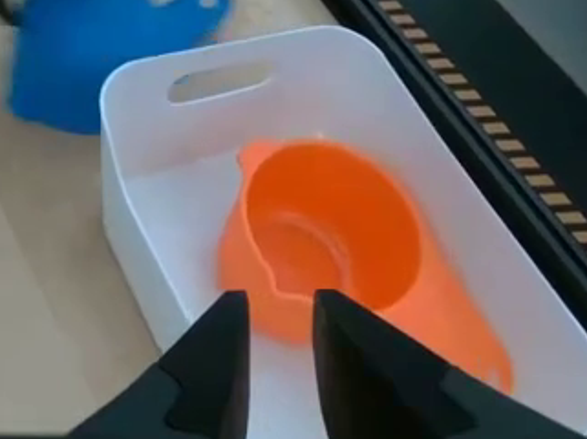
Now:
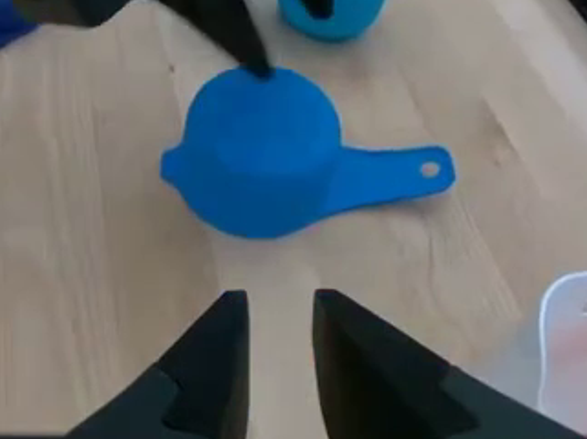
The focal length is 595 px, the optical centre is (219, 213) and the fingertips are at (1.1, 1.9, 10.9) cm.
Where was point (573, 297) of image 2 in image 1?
[149, 86]
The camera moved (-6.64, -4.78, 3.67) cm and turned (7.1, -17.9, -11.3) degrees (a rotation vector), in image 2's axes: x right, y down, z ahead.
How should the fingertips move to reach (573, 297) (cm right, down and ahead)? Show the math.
Same point in image 1: (149, 86)
Lens distortion: small
Without the rotation = (149, 86) rotated by (-7.1, 17.9, 11.3) degrees = (354, 167)
Disparity in x = 354 - 573 = -219 px
Pixels from centre = 354 - 219 = 135 px
Depth = (focal length * move right - pixels from centre * move ahead) / disparity = (595 * (-6.64) - 135 * 3.67) / (-219) = (-3950.8 - 495.45) / (-219) = -4446.25 / (-219) = 20.3 cm
Right of the camera = (x - centre x) * depth / focal length = (573 - 219) * 20.3 / 595 = 12.1 cm
Down from the camera = (y - centre y) * depth / focal length = (297 - 213) * 20.3 / 595 = 2.9 cm
From the fingertips = (right, down, depth) - fingertips = (12.1, 2.9, 20.3) - (1.1, 1.9, 10.9) = (11.0, 1.0, 9.4) cm
Between the fingers? no
